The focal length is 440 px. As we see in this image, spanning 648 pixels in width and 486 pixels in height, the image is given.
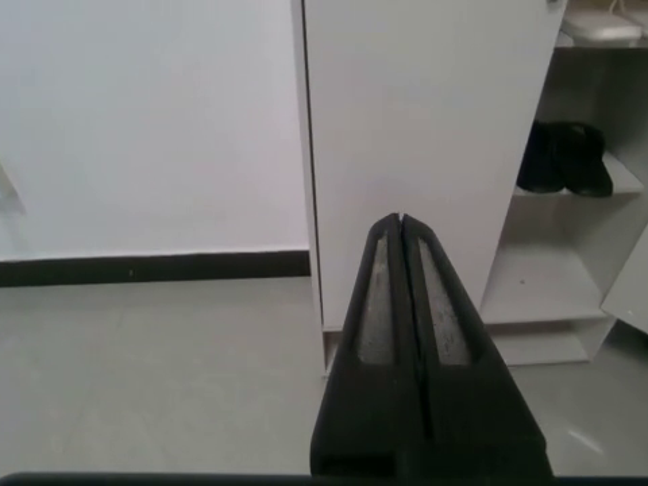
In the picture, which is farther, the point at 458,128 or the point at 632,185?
the point at 632,185

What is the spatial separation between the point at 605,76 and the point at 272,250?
0.653 m

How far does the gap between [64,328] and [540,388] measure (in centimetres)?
87.9

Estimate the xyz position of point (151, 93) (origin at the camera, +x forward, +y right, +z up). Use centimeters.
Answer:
(70.3, -25.9, 22.6)

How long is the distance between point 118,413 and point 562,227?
2.795 feet

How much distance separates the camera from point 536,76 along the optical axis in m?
0.421

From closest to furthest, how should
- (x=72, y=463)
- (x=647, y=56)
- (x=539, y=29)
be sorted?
(x=539, y=29) < (x=647, y=56) < (x=72, y=463)

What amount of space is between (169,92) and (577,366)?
838 mm

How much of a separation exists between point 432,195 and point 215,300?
54.2 centimetres

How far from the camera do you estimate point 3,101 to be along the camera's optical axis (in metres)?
0.714

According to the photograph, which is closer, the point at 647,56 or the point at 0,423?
the point at 647,56

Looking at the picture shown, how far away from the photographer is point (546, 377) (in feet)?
2.493

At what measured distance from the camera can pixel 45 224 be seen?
854 mm

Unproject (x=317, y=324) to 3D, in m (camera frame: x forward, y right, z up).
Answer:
(0.649, -0.008, -0.119)

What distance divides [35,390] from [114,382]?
12.8cm

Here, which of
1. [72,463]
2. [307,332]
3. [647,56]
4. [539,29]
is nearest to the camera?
[539,29]

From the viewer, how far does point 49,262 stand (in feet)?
2.952

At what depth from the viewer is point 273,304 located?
0.880 m

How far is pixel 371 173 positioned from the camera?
0.487 metres

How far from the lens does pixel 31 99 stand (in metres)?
0.710

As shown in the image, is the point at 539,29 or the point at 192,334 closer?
the point at 539,29

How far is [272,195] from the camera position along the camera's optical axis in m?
0.816

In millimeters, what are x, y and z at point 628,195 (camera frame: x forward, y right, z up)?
(624, 454, 72)
